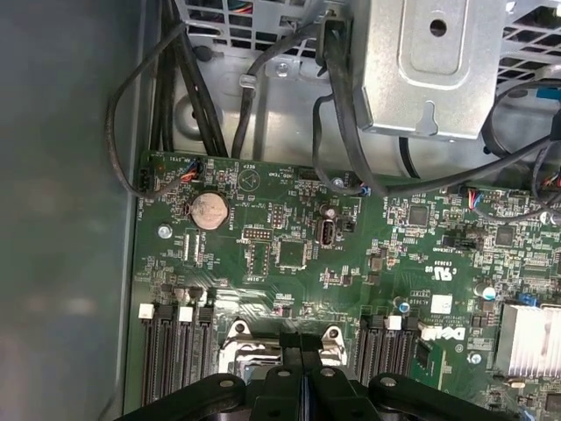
estimated depth of pixel x=95, y=104 ... 13.8 centimeters
estimated depth of pixel x=303, y=366 ... 12.3 centimeters
estimated depth of pixel x=504, y=99 ... 22.7 centimeters
estimated depth of pixel x=516, y=237 ... 21.8 centimeters
